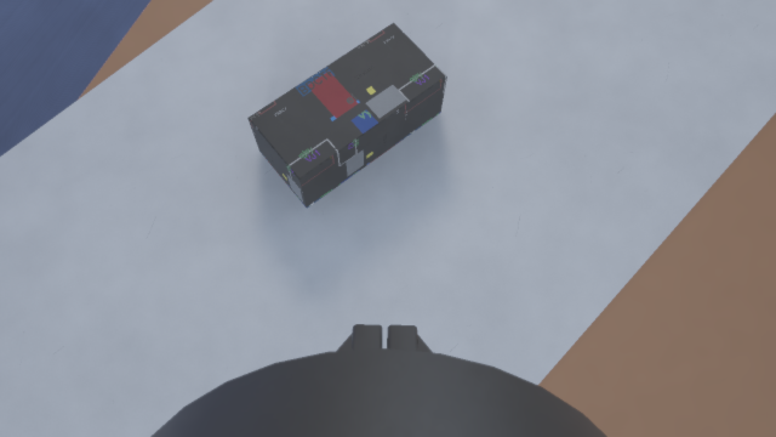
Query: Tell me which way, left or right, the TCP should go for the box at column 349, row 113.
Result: Left
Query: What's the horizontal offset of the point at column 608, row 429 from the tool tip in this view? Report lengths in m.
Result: 0.13 meters right
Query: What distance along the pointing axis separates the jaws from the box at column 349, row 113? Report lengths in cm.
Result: 27 centimeters
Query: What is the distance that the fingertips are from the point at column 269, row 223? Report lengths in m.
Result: 0.29 meters
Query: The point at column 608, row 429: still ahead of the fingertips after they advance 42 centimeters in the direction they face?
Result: No
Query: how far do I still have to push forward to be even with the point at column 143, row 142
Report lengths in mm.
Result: 307 millimeters
